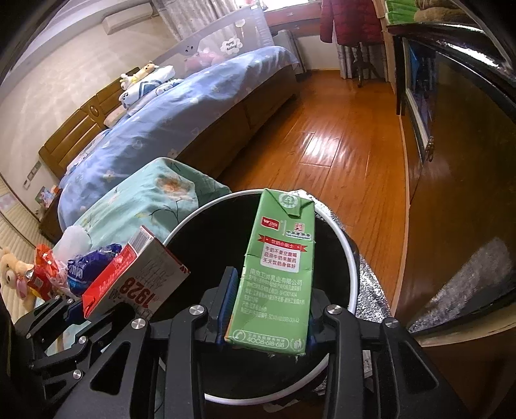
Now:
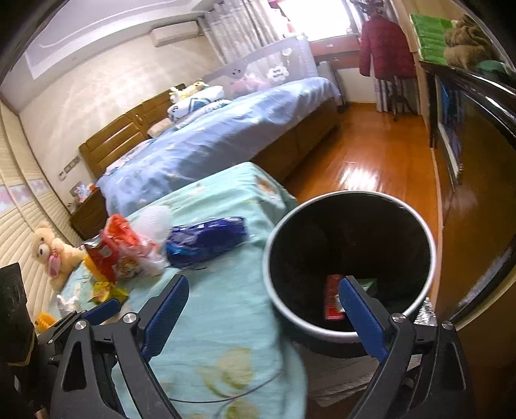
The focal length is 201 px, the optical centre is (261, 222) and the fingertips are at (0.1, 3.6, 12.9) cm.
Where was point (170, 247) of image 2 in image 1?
[69, 280]
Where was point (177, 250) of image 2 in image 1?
[73, 284]
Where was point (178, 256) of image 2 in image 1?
[76, 290]
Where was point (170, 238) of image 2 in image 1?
[69, 271]
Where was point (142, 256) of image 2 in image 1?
[61, 285]
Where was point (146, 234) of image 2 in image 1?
[63, 261]
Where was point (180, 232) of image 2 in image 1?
[74, 265]
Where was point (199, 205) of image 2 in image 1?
[108, 218]
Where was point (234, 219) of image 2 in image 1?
[108, 250]
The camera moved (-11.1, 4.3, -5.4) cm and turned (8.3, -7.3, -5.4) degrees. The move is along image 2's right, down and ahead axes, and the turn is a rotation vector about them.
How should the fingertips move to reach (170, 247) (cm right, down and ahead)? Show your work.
In image 1: (69, 280)
Lens distortion: too large to triangulate
Depth ≈ 22.9 cm
Right of the camera ≈ -11.3 cm
Down from the camera ≈ 3.1 cm
Offset = (right, down, depth) − fingertips = (-11.3, 3.1, 22.9) − (0.1, 3.6, 12.9) = (-11.4, -0.5, 10.0) cm
Is that point where the fingertips would close? no
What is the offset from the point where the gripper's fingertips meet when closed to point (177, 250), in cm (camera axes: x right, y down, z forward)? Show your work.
In image 1: (73, 284)
Lens distortion: too large to triangulate
Depth ≈ 22.6 cm
Right of the camera ≈ -10.2 cm
Down from the camera ≈ 3.4 cm
Offset = (right, down, depth) − fingertips = (-10.2, 3.4, 22.6) − (0.1, 3.6, 12.9) = (-10.3, -0.2, 9.7) cm
Is that point where the fingertips would close? no
